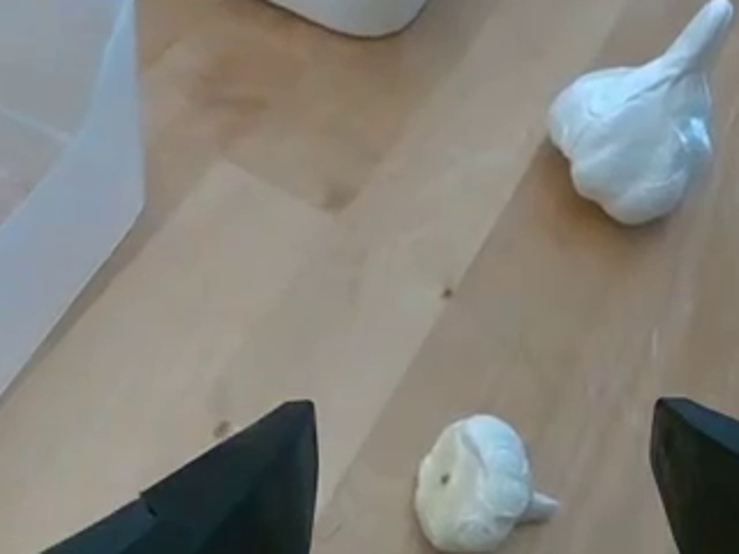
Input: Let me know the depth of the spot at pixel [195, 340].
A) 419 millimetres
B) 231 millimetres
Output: B)
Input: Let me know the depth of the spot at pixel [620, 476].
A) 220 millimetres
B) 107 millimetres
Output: A)
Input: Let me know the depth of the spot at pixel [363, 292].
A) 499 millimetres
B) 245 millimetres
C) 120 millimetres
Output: B)
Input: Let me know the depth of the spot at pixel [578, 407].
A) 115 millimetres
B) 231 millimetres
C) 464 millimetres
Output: B)
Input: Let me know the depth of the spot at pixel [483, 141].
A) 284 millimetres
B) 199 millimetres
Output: A)
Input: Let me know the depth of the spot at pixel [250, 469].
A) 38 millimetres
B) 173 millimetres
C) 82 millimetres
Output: C)
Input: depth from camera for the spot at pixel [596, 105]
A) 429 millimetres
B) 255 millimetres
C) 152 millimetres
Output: B)
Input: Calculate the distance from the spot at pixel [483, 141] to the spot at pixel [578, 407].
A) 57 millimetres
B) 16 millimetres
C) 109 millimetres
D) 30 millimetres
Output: C)
